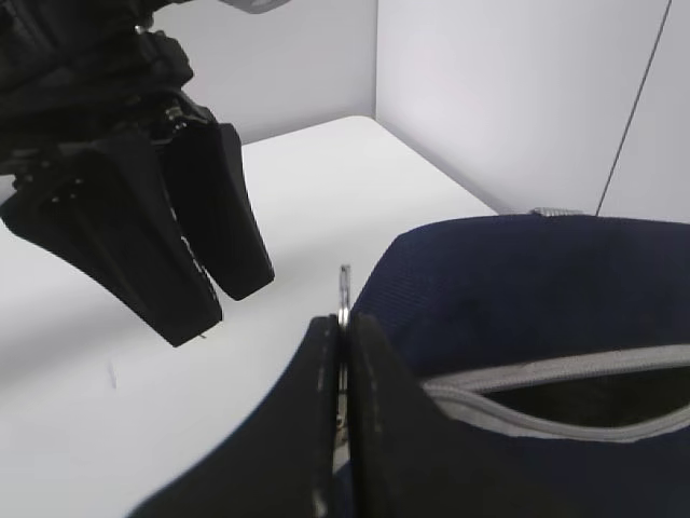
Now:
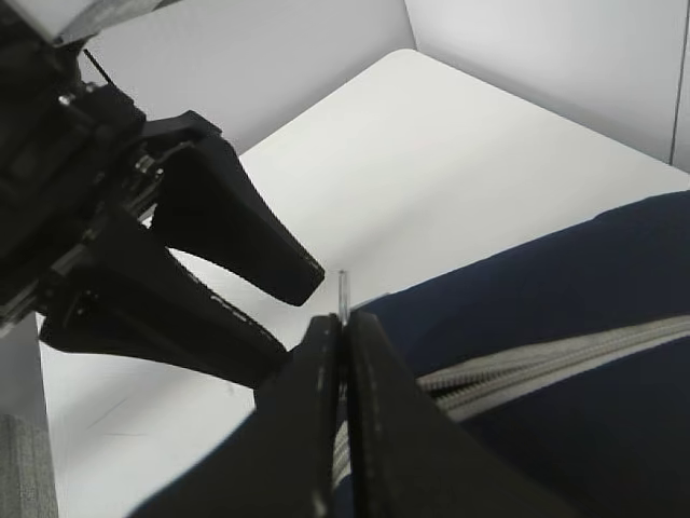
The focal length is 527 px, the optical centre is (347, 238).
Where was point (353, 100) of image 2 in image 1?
[305, 143]
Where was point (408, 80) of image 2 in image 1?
[360, 141]
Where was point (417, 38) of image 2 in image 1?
[377, 111]
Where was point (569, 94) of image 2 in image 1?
[499, 193]
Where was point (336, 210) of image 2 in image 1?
[267, 233]
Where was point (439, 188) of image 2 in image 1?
[371, 238]
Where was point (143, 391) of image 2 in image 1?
[5, 359]
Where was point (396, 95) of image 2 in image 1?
[347, 150]
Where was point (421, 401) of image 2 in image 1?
on the gripper
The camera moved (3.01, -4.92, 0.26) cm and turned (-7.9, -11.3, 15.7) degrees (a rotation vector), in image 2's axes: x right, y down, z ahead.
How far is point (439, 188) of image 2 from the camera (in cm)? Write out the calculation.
In image 1: (371, 238)
Lens distortion: small
Corrected for the turn = (371, 238) rotated by (7.9, 11.3, -15.7) degrees = (466, 143)
Parallax in y = 143 - 188 = -45 px
Pixels from centre = 143 - 238 = -95 px
Depth = (focal length × move down - pixels from centre × move ahead) / parallax = (527 × (-4.92) - (-95) × 0.26) / (-45) = (-2592.84 - (-24.7)) / (-45) = -2568.14 / (-45) = 57.1 cm
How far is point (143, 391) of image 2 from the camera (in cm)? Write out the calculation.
In image 1: (5, 359)
Lens distortion: small
Corrected for the turn = (5, 359) rotated by (7.9, 11.3, -15.7) degrees = (173, 341)
Parallax in y = 341 - 391 = -50 px
Pixels from centre = 341 - 238 = 103 px
Depth = (focal length × move down - pixels from centre × move ahead) / parallax = (527 × (-4.92) - 103 × 0.26) / (-50) = (-2592.84 - 26.78) / (-50) = -2619.62 / (-50) = 52.4 cm
